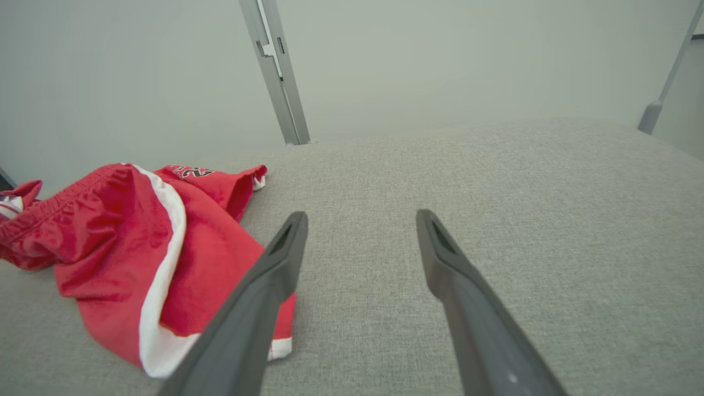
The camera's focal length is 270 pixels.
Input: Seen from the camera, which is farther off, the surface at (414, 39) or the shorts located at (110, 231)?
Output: the surface at (414, 39)
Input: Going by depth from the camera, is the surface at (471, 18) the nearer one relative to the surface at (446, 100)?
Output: yep
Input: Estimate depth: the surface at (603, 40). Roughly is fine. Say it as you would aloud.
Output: sixty-one centimetres
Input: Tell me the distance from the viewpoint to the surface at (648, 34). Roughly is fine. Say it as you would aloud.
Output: sixty centimetres
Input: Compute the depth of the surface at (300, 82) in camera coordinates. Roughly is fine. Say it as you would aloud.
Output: sixty-nine centimetres
